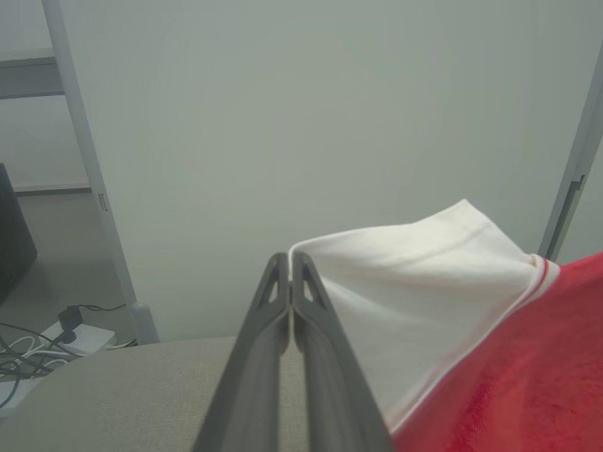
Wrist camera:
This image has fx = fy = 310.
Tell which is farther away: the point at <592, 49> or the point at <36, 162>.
the point at <36, 162>
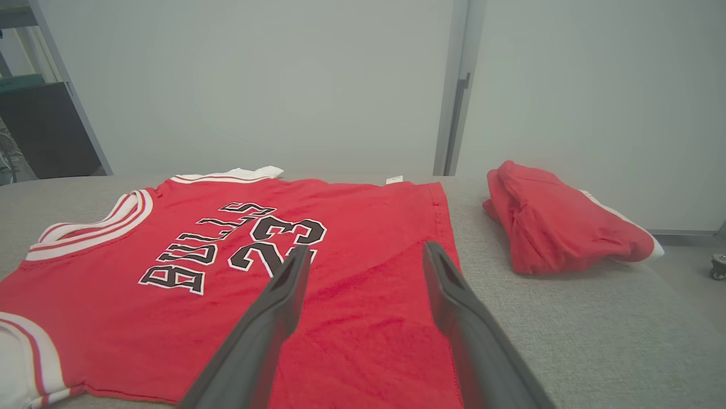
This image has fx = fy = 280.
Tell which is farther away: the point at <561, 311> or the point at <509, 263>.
the point at <509, 263>
